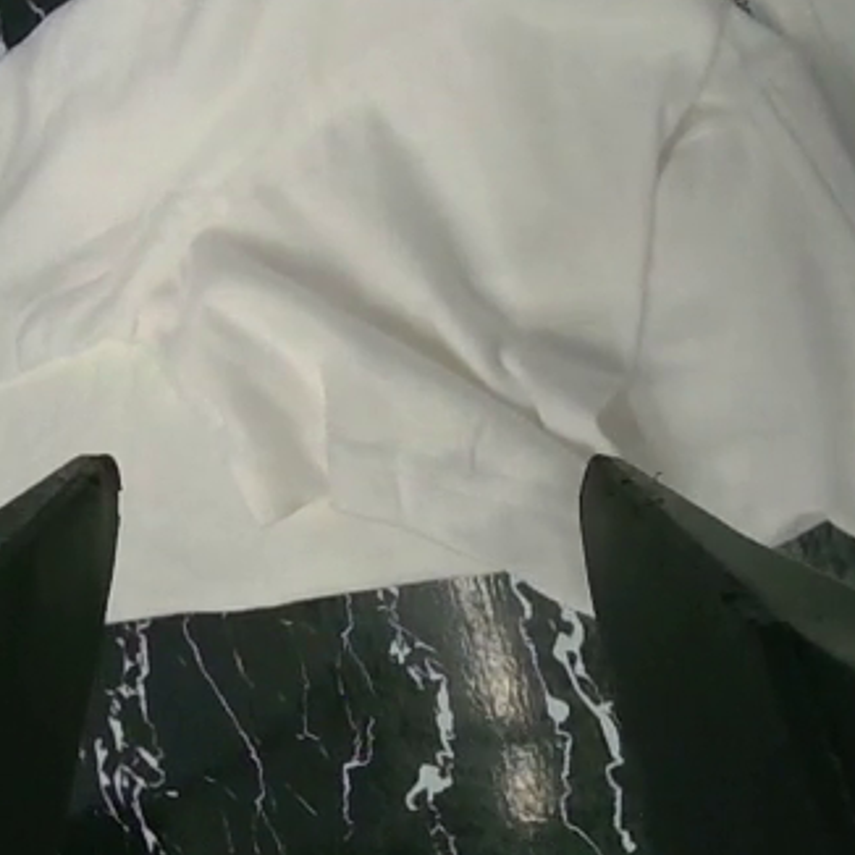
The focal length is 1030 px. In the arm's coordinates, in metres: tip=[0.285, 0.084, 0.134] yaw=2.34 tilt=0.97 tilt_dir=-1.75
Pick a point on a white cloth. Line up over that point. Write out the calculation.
White cloth: pixel (410, 192)
Going straight down, the gripper lands at: (677, 379)
Error right in the image: about -0.074 m
Error up in the image: about 0.044 m
Image right, in the arm's axes = (cos(yaw), sin(yaw)) = (cos(2.34), sin(2.34)) = (-0.696, 0.718)
Image up, in the arm's axes = (-sin(yaw), cos(yaw)) = (-0.718, -0.696)
Move = error right * image right + error up * image up = -0.074 * (-0.696, 0.718) + 0.044 * (-0.718, -0.696) = (0.020, -0.084) m
New position = tip + move = (0.285, 0.084) + (0.020, -0.084) = (0.305, 0.000) m
Length of the move = sqrt(0.020^2 + (-0.084)^2) = 0.086 m
Lined up to begin with (within 0.02 m)? 0.086 >= 0.02, so no
